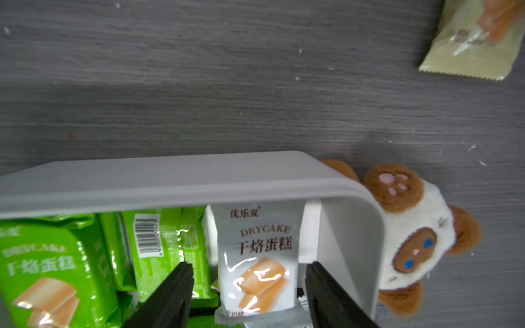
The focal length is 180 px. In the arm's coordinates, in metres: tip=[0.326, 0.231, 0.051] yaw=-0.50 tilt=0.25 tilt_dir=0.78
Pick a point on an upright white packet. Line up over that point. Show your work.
Upright white packet: at (258, 255)
Going straight down, the gripper lands at: (255, 262)
Offset right in the picture ≈ 0.002 m
Offset up in the picture ≈ 0.003 m
Picture right, in the arm's axes = (cos(yaw), sin(yaw)) = (cos(-0.50), sin(-0.50)) = (0.878, -0.479)
Picture up, in the arm's axes = (-sin(yaw), cos(yaw)) = (0.479, 0.878)
Move = offset right × picture right + offset up × picture up = 0.002 × (0.878, -0.479) + 0.003 × (0.479, 0.878) = (0.003, 0.002) m
Goal = tip + move = (0.326, 0.231) + (0.003, 0.002) = (0.329, 0.233) m
Length of the move = √(0.003² + 0.002²) = 0.004 m
Lined up already (within 0.02 m)? 0.004 < 0.02, so yes
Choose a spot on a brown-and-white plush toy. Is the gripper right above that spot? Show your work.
Brown-and-white plush toy: at (411, 241)
Going straight down, the gripper lands at: (255, 262)
Offset right in the picture ≈ 0.090 m
Offset up in the picture ≈ 0.008 m
Picture right, in the arm's axes = (cos(yaw), sin(yaw)) = (cos(-0.50), sin(-0.50)) = (0.878, -0.479)
Picture up, in the arm's axes = (-sin(yaw), cos(yaw)) = (0.479, 0.878)
Move = offset right × picture right + offset up × picture up = 0.090 × (0.878, -0.479) + 0.008 × (0.479, 0.878) = (0.083, -0.036) m
Goal = tip + move = (0.326, 0.231) + (0.083, -0.036) = (0.409, 0.195) m
Length of the move = √(0.083² + (-0.036)²) = 0.090 m
Lined up (within 0.02 m)? 0.090 ≥ 0.02, so no
